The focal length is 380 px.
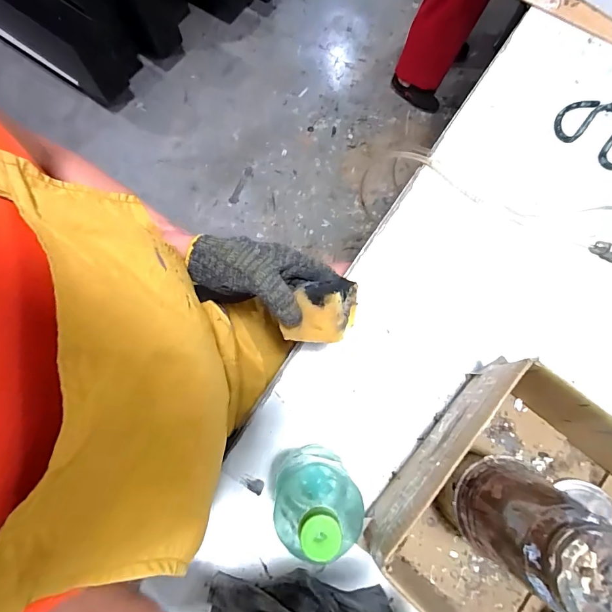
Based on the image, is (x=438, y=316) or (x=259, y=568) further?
(x=438, y=316)

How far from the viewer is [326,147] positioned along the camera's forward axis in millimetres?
1578

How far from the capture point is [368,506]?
1.477 feet

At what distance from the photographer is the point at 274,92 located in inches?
66.35

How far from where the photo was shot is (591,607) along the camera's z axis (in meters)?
0.216

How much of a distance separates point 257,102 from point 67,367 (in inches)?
68.67

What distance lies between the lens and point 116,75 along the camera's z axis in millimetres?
1512

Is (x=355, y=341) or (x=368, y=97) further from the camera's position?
(x=368, y=97)

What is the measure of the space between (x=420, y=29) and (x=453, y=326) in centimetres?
137.6

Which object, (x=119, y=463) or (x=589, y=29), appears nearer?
(x=119, y=463)

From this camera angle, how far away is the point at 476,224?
53.4 cm

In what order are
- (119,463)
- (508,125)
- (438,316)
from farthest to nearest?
(508,125) → (438,316) → (119,463)

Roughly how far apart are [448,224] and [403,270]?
0.094 metres

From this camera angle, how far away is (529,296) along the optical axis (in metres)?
0.517

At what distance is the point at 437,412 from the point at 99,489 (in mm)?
385

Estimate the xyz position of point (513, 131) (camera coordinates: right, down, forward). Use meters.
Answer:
(0.329, -0.277, 0.583)

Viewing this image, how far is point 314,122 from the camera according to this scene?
161.7cm

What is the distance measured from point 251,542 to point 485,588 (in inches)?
10.63

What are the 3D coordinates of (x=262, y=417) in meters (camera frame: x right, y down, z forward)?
(-0.053, 0.139, 0.484)

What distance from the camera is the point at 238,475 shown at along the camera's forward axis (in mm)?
468

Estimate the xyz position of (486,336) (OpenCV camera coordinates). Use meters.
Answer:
(0.245, 0.041, 0.504)

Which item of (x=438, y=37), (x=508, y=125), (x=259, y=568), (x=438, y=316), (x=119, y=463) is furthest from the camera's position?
(x=438, y=37)

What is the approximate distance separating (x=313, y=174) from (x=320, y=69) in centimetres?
58.4
